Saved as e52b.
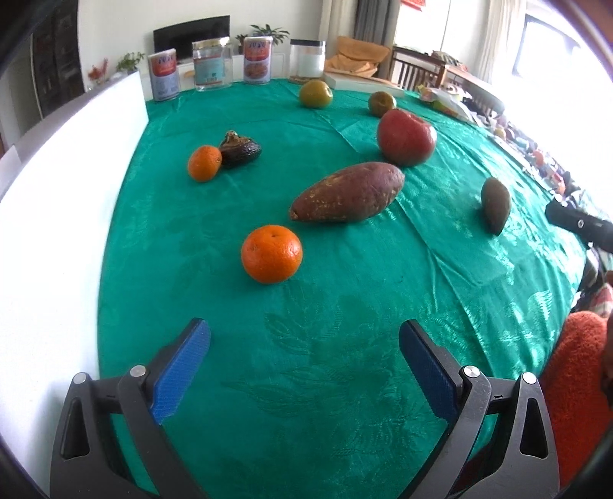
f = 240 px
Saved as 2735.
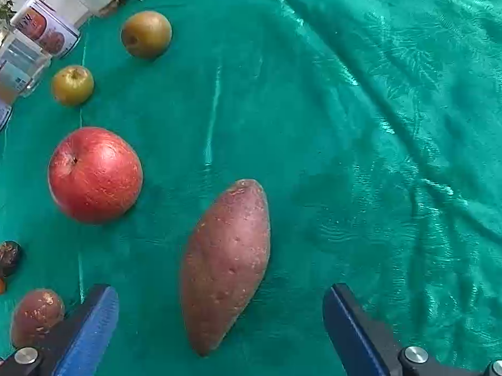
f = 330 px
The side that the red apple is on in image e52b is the right.
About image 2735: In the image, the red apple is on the left.
